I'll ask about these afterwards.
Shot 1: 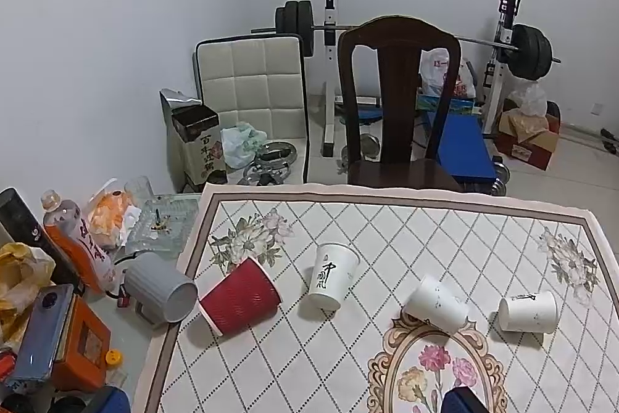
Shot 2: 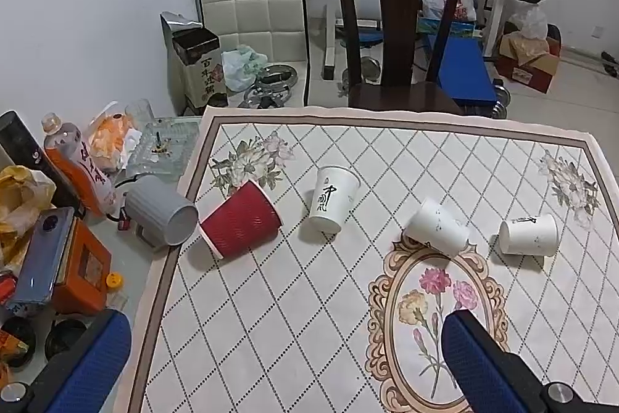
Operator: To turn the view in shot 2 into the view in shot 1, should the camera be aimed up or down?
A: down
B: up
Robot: B
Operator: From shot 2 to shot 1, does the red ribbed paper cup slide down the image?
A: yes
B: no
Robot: A
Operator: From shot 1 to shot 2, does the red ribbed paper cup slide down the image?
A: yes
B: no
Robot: B
